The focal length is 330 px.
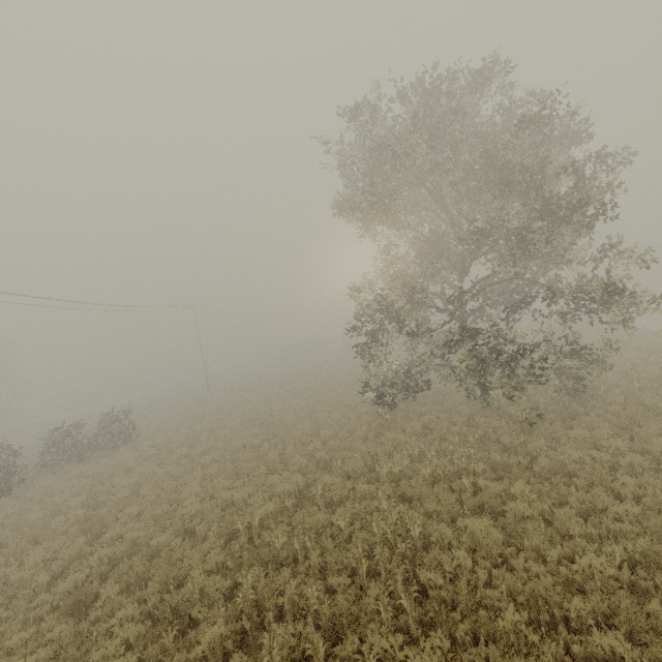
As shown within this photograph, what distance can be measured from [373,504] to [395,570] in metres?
2.99

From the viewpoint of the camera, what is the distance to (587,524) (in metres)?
7.22

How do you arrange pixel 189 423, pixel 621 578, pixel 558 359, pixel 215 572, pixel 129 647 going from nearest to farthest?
pixel 621 578 → pixel 129 647 → pixel 215 572 → pixel 558 359 → pixel 189 423

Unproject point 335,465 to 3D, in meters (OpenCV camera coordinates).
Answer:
(0.18, 5.25, 12.88)

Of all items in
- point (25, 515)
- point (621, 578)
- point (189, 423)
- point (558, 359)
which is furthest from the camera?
point (189, 423)

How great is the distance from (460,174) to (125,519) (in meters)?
16.6

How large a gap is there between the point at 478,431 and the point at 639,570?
20.8 feet

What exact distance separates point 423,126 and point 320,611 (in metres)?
15.0

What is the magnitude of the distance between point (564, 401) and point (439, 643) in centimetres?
1242

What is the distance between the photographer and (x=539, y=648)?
507 cm

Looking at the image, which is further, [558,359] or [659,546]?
[558,359]

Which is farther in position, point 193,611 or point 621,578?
point 193,611

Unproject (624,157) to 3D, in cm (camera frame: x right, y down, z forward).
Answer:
(987, -583, 1114)

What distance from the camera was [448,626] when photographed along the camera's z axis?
541 cm

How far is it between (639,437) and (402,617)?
9.45 metres

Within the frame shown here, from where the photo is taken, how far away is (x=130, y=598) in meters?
7.69

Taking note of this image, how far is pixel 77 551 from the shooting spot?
32.4 feet

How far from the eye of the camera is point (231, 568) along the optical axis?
7.69 meters

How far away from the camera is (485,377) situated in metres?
11.4

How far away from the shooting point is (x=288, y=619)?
6.16 m

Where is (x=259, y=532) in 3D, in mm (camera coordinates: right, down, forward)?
(-2029, 5679, 9344)

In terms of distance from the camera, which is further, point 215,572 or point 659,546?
point 215,572
